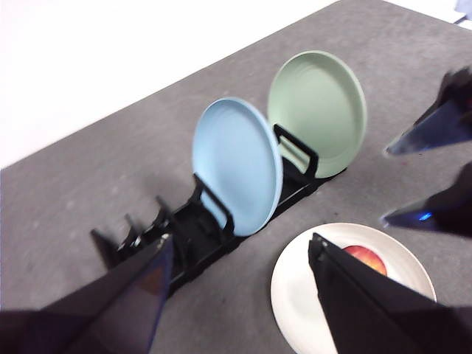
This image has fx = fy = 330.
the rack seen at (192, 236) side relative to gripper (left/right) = left
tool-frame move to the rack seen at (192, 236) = 7.8 cm left, 20.3 cm down, 35.1 cm forward
